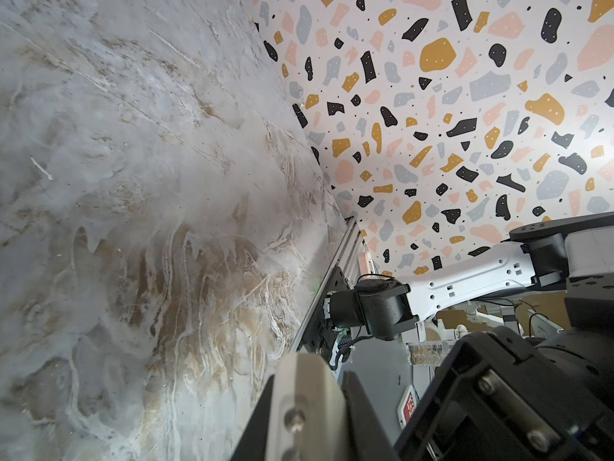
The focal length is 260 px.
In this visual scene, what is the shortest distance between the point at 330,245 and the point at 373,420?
0.509 m

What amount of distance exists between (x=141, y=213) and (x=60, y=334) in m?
0.113

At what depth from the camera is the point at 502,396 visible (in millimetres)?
105

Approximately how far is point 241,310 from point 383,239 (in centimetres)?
52.2

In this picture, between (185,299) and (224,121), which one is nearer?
(185,299)

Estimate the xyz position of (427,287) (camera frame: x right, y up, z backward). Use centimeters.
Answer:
(18.7, -8.4, -39.6)

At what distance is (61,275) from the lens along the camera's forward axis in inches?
7.75

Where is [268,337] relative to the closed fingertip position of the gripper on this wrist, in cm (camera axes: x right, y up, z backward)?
(-5.3, -8.3, -25.9)

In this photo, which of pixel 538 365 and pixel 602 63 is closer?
pixel 538 365

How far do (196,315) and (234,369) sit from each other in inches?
2.99

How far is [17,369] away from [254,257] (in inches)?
9.35

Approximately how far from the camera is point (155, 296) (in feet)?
0.808

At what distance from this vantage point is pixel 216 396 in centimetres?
26.8

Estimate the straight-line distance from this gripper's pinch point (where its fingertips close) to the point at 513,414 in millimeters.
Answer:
86

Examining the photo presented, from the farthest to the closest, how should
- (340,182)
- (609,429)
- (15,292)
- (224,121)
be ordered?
(340,182) > (224,121) > (15,292) > (609,429)

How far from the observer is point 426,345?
80.4 centimetres

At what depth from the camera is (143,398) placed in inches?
8.50

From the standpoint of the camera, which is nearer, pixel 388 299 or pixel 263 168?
pixel 388 299

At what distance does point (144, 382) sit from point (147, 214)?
0.476ft

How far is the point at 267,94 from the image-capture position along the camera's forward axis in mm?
520

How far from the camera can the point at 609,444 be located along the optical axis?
0.091m

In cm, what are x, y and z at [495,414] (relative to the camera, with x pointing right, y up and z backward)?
(7.8, -7.1, -10.3)

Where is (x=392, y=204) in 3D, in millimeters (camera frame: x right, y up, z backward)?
(230, 61, -694)

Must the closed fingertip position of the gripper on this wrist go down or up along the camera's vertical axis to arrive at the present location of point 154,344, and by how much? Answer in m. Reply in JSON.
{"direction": "down", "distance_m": 0.043}

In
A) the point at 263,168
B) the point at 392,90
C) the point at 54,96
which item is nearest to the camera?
the point at 54,96

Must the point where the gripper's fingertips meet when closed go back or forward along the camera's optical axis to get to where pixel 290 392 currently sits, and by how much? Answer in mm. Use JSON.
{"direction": "back", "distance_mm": 23}

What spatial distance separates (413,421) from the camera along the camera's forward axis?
107mm
